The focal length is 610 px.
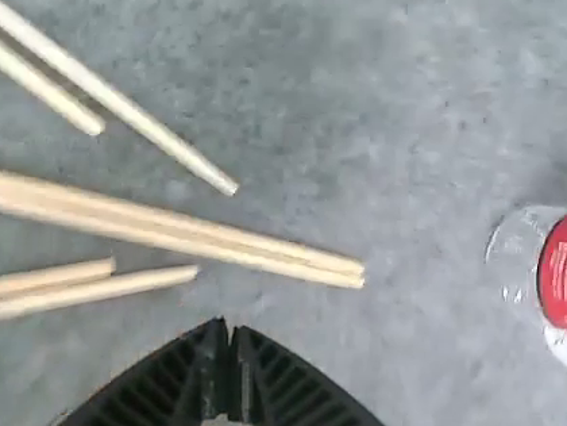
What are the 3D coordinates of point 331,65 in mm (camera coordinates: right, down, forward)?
(21, -63, 269)

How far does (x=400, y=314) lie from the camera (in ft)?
0.996

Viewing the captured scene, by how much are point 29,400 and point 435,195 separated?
20.4cm

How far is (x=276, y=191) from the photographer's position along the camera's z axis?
0.262m

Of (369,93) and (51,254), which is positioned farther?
(369,93)

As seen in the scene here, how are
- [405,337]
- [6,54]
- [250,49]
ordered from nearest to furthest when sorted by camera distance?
[6,54] < [250,49] < [405,337]

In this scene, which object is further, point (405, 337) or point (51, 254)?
point (405, 337)

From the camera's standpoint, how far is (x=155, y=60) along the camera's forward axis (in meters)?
0.230

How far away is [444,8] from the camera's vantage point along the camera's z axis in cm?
29.6

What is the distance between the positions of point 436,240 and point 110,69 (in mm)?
177

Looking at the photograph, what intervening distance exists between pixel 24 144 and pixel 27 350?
0.245 feet

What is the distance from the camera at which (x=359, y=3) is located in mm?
272

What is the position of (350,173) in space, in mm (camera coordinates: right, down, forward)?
(30, -18, 280)

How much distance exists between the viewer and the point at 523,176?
1.099 feet

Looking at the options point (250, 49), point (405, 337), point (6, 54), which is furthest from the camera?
point (405, 337)

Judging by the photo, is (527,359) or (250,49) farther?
(527,359)

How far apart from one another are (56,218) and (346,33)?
145 millimetres

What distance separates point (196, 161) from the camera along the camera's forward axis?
0.240 metres

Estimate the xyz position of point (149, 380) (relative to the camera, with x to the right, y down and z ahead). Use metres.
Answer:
(-0.024, 0.030, 0.108)

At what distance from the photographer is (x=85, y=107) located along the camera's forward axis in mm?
219

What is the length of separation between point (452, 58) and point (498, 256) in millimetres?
105

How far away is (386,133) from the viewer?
0.944 ft

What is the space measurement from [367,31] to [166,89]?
98 millimetres
